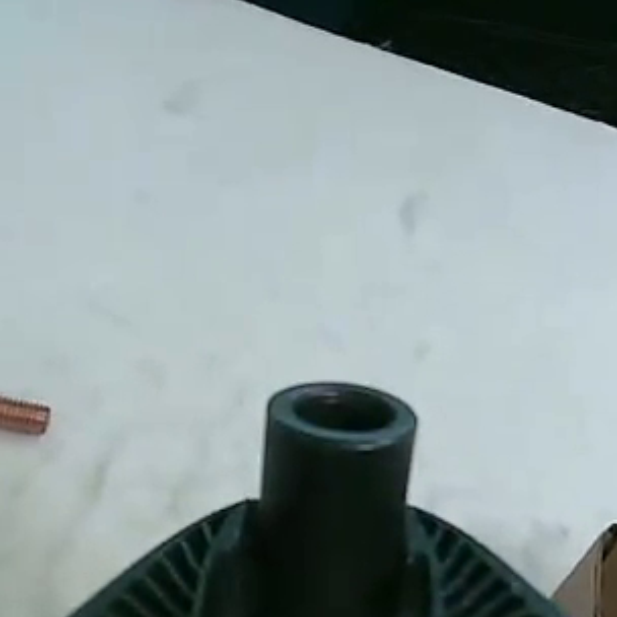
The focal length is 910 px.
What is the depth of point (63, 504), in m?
0.264
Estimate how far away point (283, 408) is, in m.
0.125
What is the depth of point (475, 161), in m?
0.427
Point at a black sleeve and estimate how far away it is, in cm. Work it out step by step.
Position in the image: (337, 530)
Edges: (252, 529), (406, 542)
Span in the image = sqrt((406 - 252)^2 + (542 - 529)^2) = 155 px
Real span ≈ 2.1 cm
Depth = focal length * real span / span in the image = 910 * 2.1 / 155 = 12.3 cm
